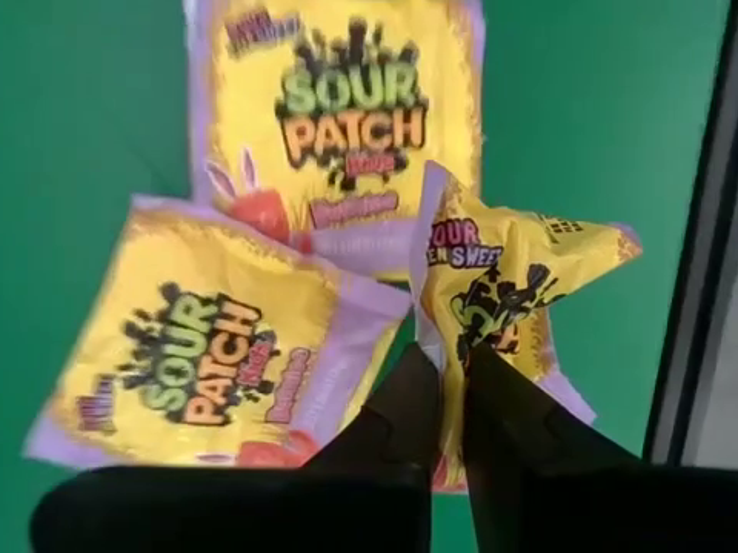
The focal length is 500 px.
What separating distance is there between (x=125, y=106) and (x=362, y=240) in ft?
0.23

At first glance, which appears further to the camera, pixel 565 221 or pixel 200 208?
pixel 200 208

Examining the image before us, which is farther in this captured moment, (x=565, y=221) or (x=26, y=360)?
(x=26, y=360)

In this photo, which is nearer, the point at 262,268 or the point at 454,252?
the point at 454,252

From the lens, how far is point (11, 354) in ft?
0.44

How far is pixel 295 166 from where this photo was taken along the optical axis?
0.13m

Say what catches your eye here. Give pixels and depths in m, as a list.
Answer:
- yellow candy packet (497, 292): 0.097 m

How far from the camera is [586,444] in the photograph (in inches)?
2.45

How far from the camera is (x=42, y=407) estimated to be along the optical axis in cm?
13.9

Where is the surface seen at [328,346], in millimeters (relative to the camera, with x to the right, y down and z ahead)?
(-12, 20, 143)

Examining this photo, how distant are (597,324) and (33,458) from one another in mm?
177

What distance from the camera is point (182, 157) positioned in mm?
133

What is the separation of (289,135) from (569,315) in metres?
0.10

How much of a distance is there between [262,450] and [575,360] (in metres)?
0.10

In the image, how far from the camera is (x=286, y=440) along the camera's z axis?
14.5cm

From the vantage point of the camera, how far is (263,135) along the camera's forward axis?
0.423 ft

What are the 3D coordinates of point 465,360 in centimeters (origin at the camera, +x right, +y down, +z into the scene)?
(1.8, 1.6, 9.3)

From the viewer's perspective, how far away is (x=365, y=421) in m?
0.07
